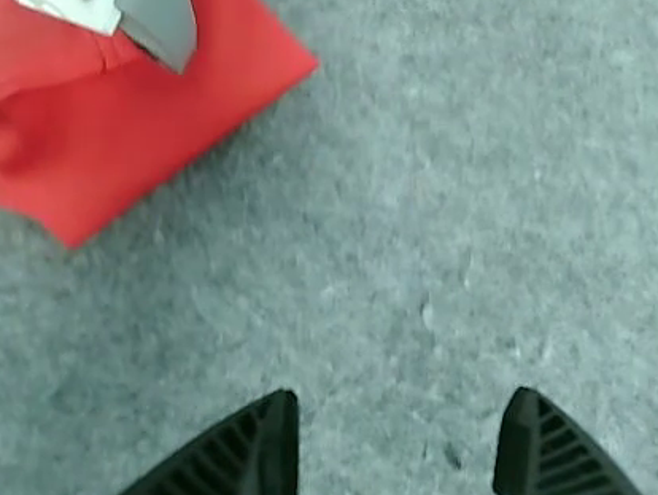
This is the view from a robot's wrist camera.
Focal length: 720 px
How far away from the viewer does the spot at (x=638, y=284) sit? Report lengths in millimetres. 328 mm
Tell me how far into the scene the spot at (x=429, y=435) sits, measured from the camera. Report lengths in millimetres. 293 mm
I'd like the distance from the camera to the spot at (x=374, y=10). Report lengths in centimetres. 36.4 cm
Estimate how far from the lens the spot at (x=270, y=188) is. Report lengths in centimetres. 32.3 cm
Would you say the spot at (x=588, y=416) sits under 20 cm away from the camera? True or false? False
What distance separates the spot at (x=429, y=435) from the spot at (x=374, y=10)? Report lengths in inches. 8.2 in
